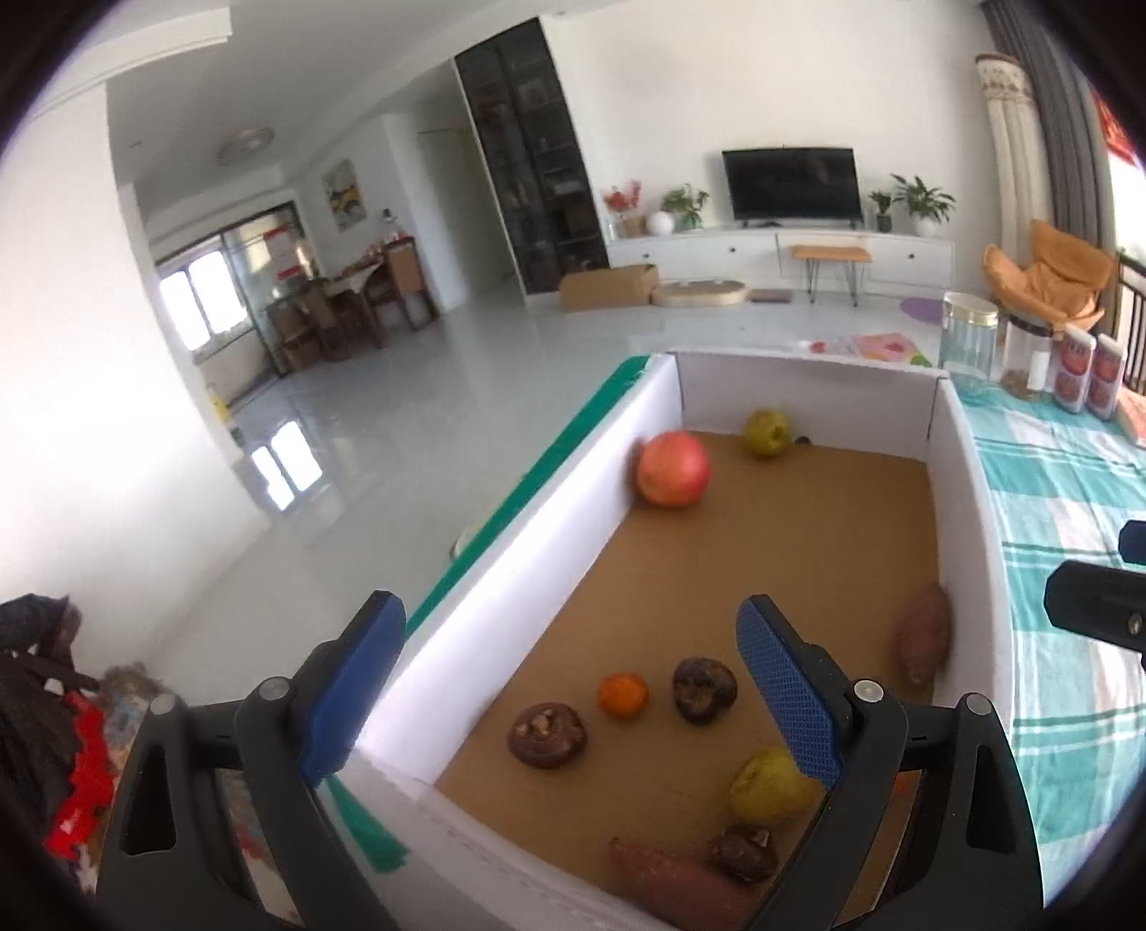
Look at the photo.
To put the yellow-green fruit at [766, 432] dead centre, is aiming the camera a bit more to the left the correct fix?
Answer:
no
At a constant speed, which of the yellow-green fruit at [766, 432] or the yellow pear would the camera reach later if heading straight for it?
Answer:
the yellow-green fruit
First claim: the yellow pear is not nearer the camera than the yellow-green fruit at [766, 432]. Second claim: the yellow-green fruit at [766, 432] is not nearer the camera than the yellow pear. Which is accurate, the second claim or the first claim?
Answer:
the second claim
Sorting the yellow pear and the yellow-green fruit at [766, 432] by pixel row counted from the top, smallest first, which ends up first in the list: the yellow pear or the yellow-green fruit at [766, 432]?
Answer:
the yellow-green fruit
